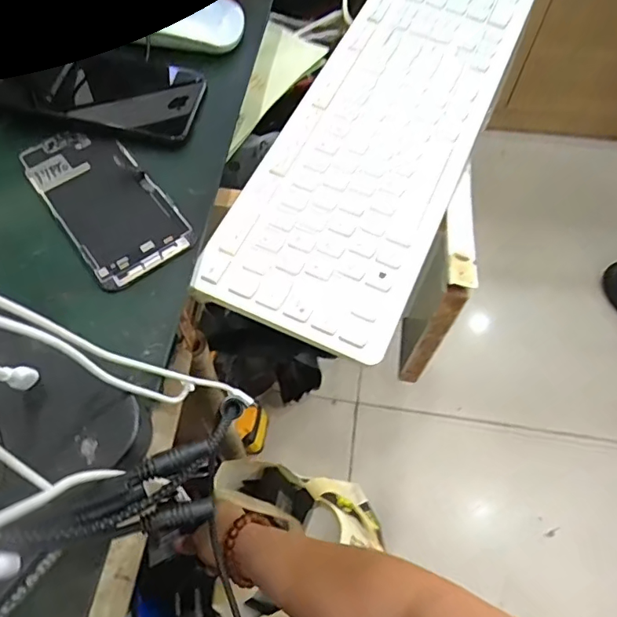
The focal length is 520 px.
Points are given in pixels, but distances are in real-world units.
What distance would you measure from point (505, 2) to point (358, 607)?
0.540m

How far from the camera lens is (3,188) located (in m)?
0.357

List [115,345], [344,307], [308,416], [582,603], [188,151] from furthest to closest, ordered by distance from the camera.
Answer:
[582,603], [308,416], [188,151], [344,307], [115,345]

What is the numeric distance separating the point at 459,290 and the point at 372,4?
29.0 centimetres

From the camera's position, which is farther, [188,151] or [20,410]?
[188,151]

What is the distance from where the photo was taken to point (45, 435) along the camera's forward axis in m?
0.244

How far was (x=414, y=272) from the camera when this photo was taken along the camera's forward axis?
34.3 cm

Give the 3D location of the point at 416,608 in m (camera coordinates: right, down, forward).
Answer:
(0.078, 0.218, 0.376)

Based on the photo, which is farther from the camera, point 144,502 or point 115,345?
point 115,345

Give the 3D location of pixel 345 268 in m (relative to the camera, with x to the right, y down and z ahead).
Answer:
(0.024, -0.026, 0.341)

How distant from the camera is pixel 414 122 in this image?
0.411 m

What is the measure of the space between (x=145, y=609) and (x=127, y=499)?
66.7 cm

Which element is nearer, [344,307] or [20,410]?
[20,410]

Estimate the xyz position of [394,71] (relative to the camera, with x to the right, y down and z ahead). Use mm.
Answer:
(71, -196, 440)

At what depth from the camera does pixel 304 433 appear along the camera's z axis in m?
1.071

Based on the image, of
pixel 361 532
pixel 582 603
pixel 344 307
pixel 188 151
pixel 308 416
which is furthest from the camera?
pixel 582 603

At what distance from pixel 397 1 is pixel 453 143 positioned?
0.561ft

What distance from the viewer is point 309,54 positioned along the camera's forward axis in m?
0.506

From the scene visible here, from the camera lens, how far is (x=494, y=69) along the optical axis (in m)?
0.447

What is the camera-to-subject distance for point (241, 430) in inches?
35.96

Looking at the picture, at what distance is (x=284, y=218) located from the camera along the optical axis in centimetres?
35.5

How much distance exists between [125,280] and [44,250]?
6.3cm

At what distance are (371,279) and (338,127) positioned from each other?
134mm
